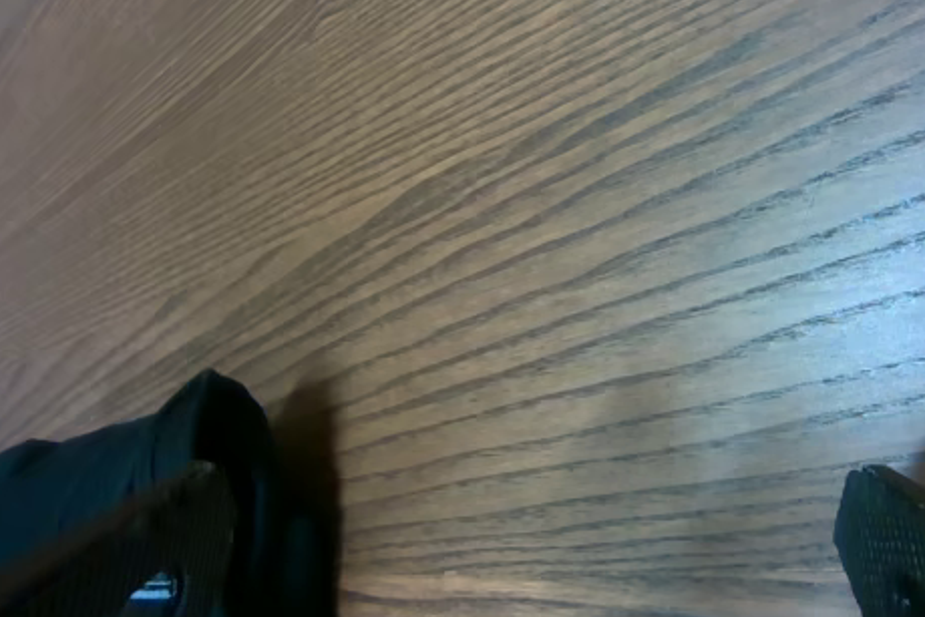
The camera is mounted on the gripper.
lateral move to align with the dark cloth seen at (47, 485): Left 175mm.
tool tip to the dark cloth seen at (47, 485) along axis: 103mm.
